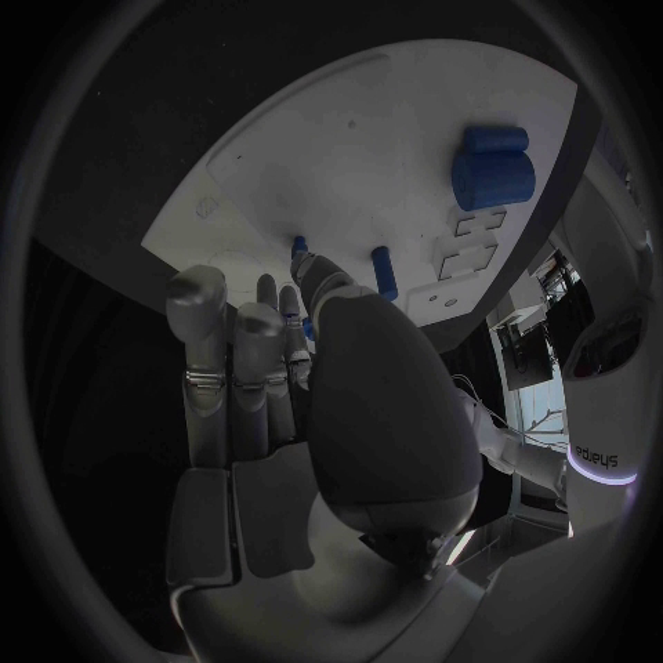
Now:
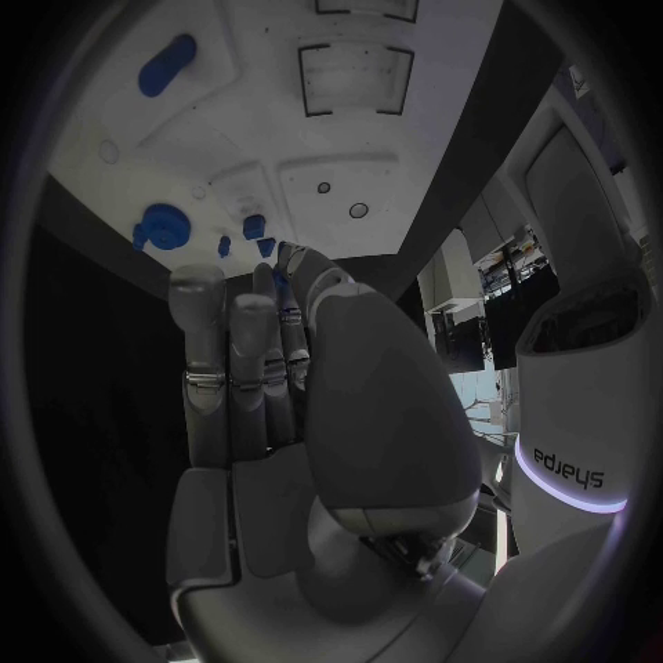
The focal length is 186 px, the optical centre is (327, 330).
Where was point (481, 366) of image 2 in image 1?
[549, 376]
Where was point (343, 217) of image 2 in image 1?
[440, 306]
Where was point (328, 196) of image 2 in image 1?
[434, 300]
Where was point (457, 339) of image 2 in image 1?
[524, 350]
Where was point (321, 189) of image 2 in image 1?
[431, 298]
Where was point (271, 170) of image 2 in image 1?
[403, 293]
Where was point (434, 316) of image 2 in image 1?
[499, 332]
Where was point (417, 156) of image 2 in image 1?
[489, 267]
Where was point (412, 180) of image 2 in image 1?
[485, 277]
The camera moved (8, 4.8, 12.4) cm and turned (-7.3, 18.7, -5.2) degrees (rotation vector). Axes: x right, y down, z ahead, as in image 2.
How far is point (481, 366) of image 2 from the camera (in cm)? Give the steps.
Match in image 1: (549, 376)
Lens distortion: too large to triangulate
Depth by eye ≈ 114.0 cm
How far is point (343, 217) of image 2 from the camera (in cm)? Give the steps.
Match in image 1: (440, 306)
Lens distortion: too large to triangulate
Depth by eye ≈ 20.4 cm
